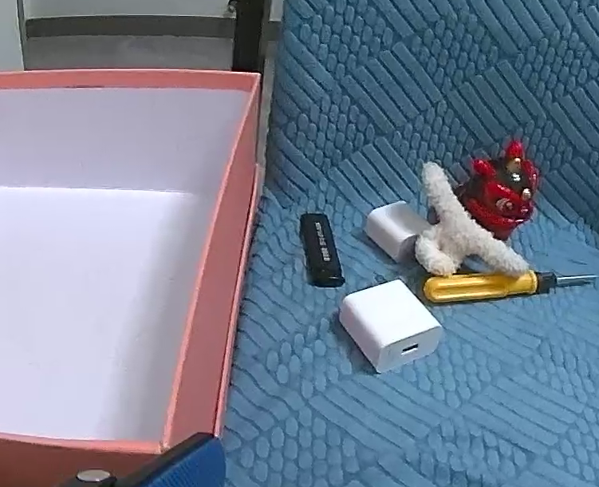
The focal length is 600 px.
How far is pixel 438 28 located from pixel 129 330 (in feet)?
1.07

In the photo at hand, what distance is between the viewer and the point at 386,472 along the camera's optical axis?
0.33 metres

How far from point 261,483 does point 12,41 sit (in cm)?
81.2

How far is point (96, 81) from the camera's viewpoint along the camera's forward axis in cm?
47.1

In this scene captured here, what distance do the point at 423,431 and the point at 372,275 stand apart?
0.14 m

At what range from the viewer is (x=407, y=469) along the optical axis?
33.2 centimetres

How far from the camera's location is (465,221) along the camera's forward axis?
1.451ft

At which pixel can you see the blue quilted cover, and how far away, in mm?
(421,438), 351 mm

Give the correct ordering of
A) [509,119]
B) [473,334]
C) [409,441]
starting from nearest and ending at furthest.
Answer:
1. [409,441]
2. [473,334]
3. [509,119]

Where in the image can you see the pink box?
(213,279)

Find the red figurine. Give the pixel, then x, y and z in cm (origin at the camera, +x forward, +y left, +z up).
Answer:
[500, 194], at (45.4, -15.7, 4.1)

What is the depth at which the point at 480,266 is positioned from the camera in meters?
0.47

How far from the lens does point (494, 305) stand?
0.45m

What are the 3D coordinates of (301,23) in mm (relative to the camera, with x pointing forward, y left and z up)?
(450, 4, 172)

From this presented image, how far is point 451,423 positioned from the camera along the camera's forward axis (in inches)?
14.15

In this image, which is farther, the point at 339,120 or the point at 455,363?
the point at 339,120

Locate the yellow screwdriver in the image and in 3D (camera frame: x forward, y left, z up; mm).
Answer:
(486, 286), at (449, -144, -32)

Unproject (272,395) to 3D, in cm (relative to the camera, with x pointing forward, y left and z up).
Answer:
(37.3, 1.9, -9.5)

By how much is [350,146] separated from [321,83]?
2.49 inches

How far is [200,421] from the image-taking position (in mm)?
272

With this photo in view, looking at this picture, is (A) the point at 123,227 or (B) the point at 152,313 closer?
(B) the point at 152,313

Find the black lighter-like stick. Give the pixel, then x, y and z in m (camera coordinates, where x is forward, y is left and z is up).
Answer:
[319, 249], at (0.475, -0.016, -0.005)
